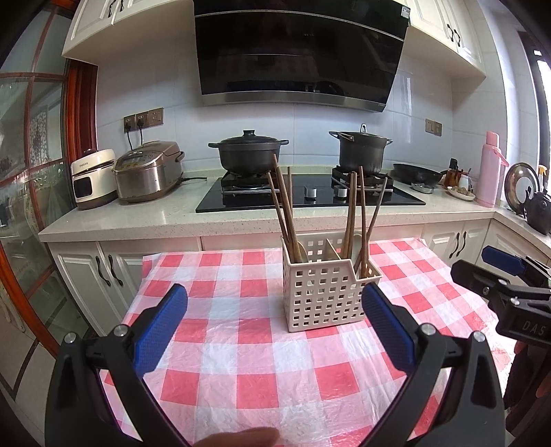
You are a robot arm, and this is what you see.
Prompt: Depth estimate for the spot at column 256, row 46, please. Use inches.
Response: 24.5 in

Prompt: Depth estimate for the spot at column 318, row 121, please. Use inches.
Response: 38.7 in

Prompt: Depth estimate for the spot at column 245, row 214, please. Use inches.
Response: 22.1 in

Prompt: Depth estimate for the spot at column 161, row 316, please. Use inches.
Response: 3.2 in

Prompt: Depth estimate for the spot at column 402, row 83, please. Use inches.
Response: 35.1 in

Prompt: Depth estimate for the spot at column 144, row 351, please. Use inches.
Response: 2.5 in

